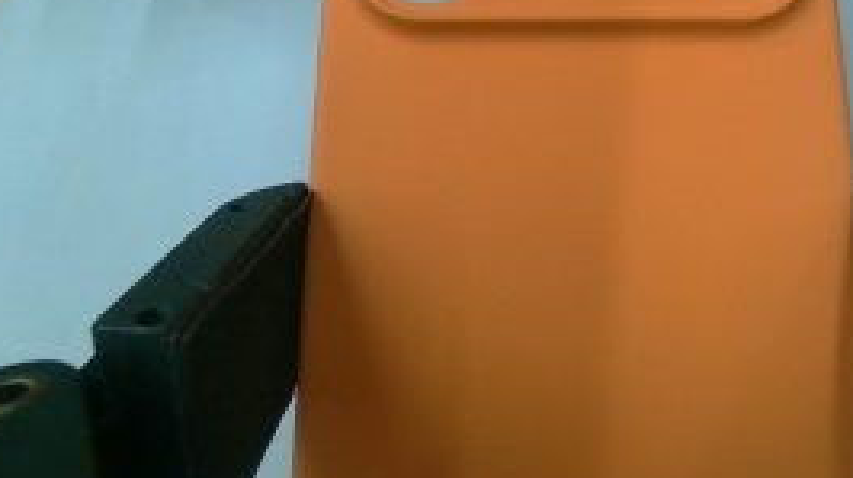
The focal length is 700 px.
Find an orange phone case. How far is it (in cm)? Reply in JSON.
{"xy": [591, 399], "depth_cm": 8.0}
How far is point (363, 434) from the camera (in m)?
0.080
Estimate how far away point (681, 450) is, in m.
0.078
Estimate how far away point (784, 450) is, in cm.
7.8
